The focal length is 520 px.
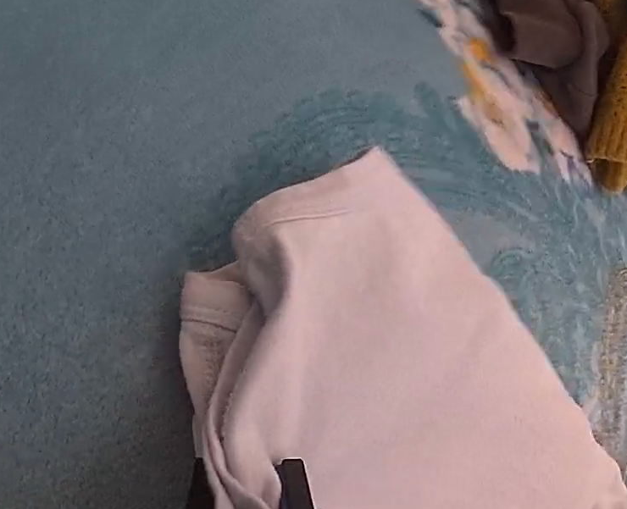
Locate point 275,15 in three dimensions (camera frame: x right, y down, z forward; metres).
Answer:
(-0.012, -0.096, 0.192)

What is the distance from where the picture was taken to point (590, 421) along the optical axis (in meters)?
0.281

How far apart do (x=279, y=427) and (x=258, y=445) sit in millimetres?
11

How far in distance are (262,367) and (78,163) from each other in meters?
0.074

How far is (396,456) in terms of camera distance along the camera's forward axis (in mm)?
150

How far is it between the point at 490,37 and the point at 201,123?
239mm

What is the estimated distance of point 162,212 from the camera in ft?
0.467

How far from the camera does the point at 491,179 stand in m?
0.258

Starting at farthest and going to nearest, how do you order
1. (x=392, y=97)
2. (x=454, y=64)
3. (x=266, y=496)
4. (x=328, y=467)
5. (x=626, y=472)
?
(x=626, y=472), (x=454, y=64), (x=392, y=97), (x=328, y=467), (x=266, y=496)

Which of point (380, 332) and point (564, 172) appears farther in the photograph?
point (564, 172)

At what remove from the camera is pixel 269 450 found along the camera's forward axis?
0.121 m

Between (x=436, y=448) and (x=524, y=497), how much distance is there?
0.190 ft

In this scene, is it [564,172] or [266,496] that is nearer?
[266,496]

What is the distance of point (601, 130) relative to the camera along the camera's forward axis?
1.100 ft

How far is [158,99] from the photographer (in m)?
0.151

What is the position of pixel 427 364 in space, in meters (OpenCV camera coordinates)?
(0.037, 0.034, 0.163)

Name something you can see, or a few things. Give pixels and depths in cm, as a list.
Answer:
- pale blue-white garment (395, 367): 15.5 cm

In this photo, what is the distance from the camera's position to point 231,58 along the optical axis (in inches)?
6.79
